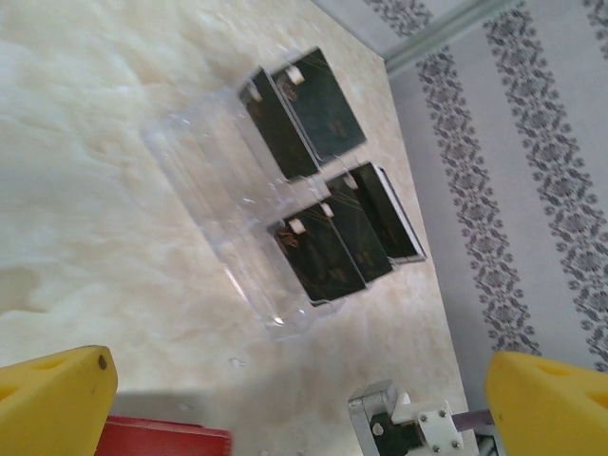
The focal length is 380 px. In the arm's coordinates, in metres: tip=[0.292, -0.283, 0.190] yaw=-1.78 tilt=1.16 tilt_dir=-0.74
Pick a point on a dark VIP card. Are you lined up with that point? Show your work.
Dark VIP card: at (260, 95)
Spot straight below the gripper: (49, 389)
Gap right in the image ≈ 0.077 m
Gap up in the image ≈ 0.230 m
Image right, in the arm's axes = (cos(yaw), sin(yaw)) = (cos(-1.78), sin(-1.78)) = (-0.208, -0.978)
Image up, in the arm's axes = (-sin(yaw), cos(yaw)) = (0.978, -0.208)
Move = gap right × image right + gap up × image up = 0.077 × (-0.208, -0.978) + 0.230 × (0.978, -0.208) = (0.209, -0.123) m
Target = tip + move = (0.292, -0.283) + (0.209, -0.123) = (0.501, -0.406) m
Length of the move = √(0.209² + (-0.123)²) = 0.243 m
Lined up (within 0.02 m)? 0.243 ≥ 0.02, so no
